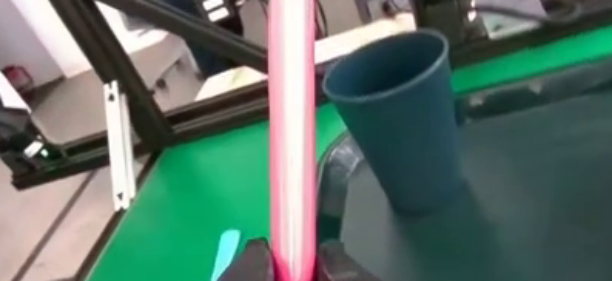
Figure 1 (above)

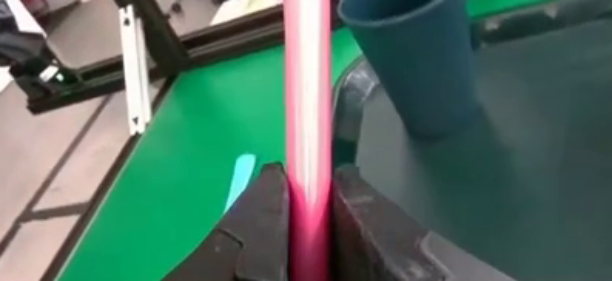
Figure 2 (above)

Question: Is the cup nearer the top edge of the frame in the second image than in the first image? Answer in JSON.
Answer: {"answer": "yes"}

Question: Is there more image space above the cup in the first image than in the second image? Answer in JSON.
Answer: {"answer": "yes"}

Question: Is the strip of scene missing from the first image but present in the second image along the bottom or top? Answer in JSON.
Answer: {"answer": "bottom"}

